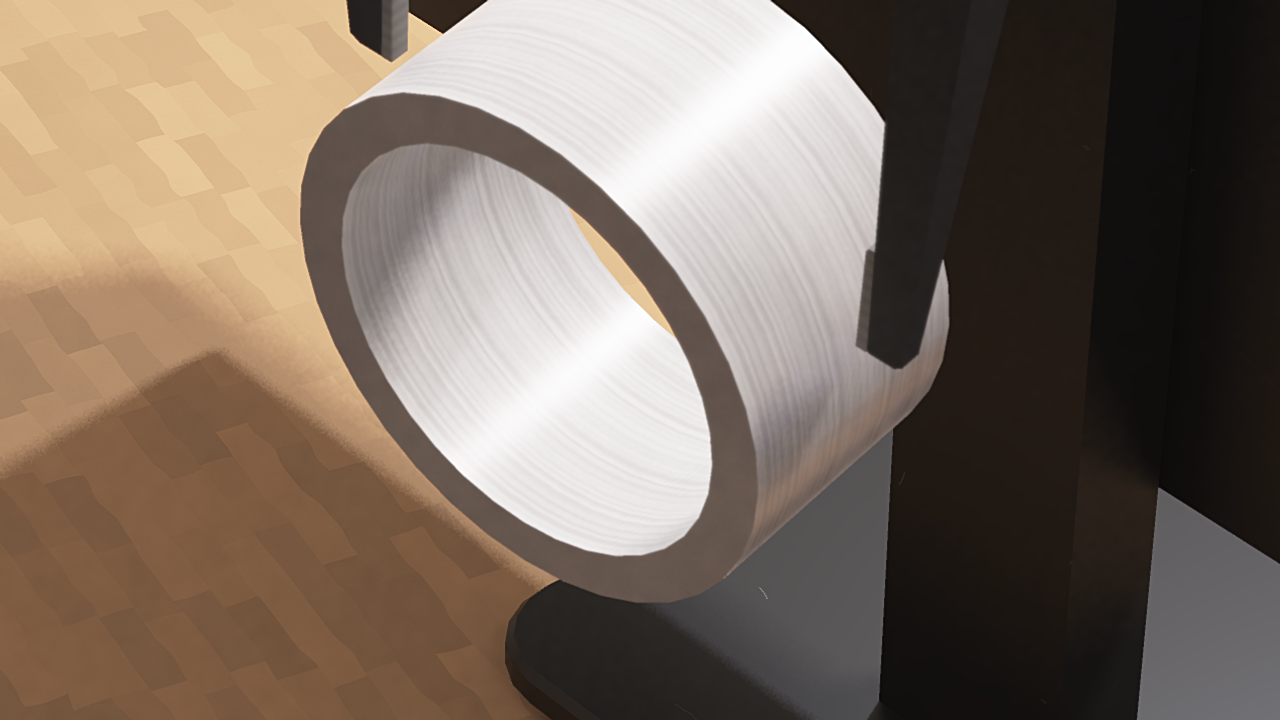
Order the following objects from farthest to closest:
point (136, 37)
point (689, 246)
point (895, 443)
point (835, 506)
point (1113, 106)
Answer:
1. point (136, 37)
2. point (835, 506)
3. point (895, 443)
4. point (1113, 106)
5. point (689, 246)

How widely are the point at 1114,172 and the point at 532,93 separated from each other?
10.00 inches

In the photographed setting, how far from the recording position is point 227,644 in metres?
1.105

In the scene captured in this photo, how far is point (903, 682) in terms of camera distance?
1.065 m

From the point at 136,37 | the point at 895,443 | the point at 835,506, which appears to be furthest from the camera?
the point at 136,37

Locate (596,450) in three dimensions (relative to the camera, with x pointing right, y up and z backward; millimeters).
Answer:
(-7, -15, -785)

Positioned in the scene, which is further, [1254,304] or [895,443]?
[895,443]

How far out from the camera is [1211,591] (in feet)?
3.642

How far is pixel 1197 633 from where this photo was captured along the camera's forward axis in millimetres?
1097

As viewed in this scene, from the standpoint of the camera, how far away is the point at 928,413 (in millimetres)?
1021

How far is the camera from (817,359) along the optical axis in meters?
0.726

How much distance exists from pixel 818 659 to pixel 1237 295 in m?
0.164

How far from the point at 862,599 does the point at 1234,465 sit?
5.52 inches

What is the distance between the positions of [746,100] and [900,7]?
0.058 meters

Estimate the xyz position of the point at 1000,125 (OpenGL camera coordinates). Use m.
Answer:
(0.073, 0.047, -0.966)

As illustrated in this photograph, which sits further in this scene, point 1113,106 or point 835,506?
point 835,506

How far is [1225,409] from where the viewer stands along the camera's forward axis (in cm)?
98.6

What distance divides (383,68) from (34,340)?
0.158 meters

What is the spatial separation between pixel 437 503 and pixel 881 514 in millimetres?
108

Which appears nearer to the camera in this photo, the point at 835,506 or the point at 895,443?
the point at 895,443

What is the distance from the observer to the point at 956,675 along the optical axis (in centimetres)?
104.8

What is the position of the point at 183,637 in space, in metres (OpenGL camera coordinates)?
(-0.106, -0.064, -1.107)

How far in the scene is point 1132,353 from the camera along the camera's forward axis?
0.981 meters
